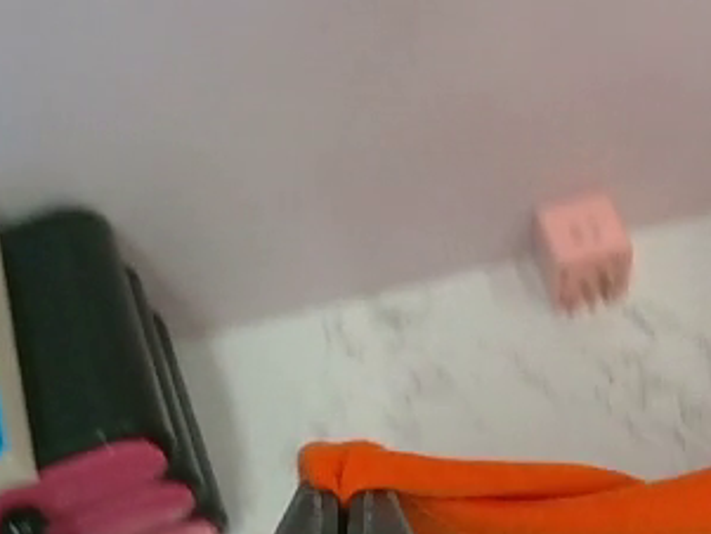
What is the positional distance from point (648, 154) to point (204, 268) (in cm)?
34.6

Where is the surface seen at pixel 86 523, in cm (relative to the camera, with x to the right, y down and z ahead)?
(-16.6, 15.8, 55.7)

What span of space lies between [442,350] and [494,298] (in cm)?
6.4

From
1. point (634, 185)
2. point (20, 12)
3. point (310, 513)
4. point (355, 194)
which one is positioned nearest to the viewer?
point (310, 513)

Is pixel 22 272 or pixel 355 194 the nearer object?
pixel 22 272

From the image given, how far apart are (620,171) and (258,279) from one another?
290 millimetres

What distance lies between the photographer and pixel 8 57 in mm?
548

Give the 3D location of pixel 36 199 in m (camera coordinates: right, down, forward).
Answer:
(-0.214, -0.044, 0.631)

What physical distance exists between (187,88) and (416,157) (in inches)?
6.71

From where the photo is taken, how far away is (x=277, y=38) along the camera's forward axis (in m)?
0.574

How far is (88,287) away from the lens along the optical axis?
0.592m

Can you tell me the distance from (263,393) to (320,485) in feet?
1.974

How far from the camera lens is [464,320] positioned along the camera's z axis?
29.39 inches

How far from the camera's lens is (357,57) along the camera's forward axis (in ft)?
1.956

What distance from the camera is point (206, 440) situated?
0.711 meters

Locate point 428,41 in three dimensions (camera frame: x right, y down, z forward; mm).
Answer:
(45, -139, 597)

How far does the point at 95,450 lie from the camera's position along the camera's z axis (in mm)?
514

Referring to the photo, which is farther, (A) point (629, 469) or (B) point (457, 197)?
(B) point (457, 197)

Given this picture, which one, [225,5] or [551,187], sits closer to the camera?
[225,5]

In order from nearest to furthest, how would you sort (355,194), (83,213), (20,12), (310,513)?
1. (310,513)
2. (20,12)
3. (83,213)
4. (355,194)

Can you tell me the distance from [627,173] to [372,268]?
209 millimetres

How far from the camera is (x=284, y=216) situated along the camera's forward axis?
2.257ft

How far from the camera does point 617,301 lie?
73.5cm
